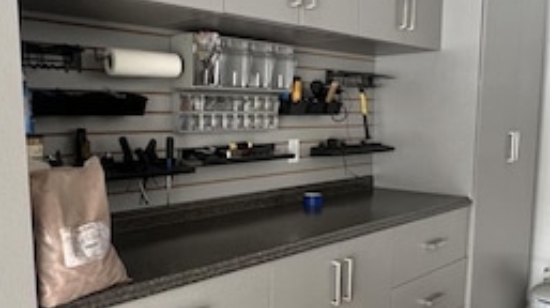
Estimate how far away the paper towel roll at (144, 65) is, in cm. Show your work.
Edges: (105, 62), (183, 67)
Actual span: about 26.1 cm
Span in pixels = sqrt((183 - 105)^2 + (67 - 62)^2) = 78 px
Focal length: about 520 px
Depth = focal length * actual span / span in pixels = 520 * 26.1 / 78 = 174.0 cm
